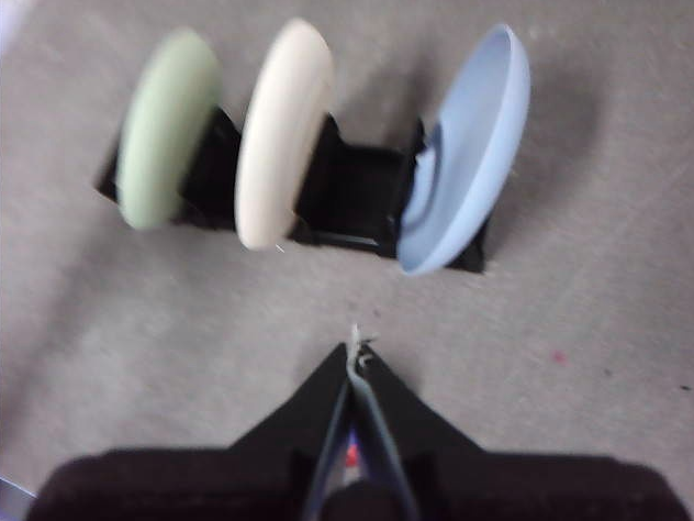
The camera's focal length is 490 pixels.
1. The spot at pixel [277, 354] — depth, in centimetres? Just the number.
47.5
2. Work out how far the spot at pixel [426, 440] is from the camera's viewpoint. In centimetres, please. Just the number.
8.3
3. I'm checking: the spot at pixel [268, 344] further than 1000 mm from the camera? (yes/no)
No
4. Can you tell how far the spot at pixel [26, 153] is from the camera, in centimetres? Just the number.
69.3
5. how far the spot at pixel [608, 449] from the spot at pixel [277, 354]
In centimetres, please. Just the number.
28.8
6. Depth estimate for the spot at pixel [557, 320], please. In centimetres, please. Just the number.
41.2
